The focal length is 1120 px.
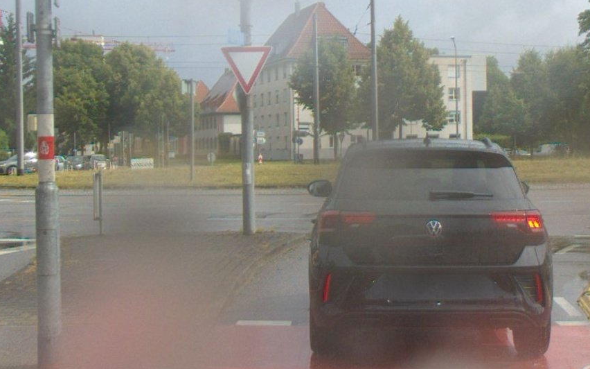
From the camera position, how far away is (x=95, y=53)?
7969 millimetres

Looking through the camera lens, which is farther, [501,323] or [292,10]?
[292,10]

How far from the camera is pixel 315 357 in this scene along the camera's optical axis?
774cm

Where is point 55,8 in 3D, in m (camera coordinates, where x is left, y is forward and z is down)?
(1.66, 7.83, -1.16)

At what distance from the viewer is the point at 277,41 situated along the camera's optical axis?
59.1 feet

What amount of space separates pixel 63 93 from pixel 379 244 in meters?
2.43

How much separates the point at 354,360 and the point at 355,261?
662 millimetres

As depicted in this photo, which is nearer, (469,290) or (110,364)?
(469,290)

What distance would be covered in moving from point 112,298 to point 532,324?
4.79m

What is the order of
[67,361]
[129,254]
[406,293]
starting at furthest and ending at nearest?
[129,254]
[67,361]
[406,293]

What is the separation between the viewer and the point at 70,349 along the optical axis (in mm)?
8680

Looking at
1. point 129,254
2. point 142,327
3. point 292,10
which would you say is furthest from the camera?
point 292,10

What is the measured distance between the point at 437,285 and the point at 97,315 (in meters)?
3.83

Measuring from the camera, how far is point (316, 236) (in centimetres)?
760

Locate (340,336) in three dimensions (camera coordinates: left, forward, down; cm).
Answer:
(-31, 754, 97)

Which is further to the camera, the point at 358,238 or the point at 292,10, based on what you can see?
the point at 292,10

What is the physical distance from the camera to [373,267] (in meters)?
7.63

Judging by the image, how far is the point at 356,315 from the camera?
7561 mm

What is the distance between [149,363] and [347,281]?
5.13 feet

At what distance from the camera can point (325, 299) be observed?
760 centimetres

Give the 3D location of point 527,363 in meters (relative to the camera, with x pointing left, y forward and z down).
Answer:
(-1.58, 7.57, 1.16)

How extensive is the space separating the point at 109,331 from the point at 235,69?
363 inches

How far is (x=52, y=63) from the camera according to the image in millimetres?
7799
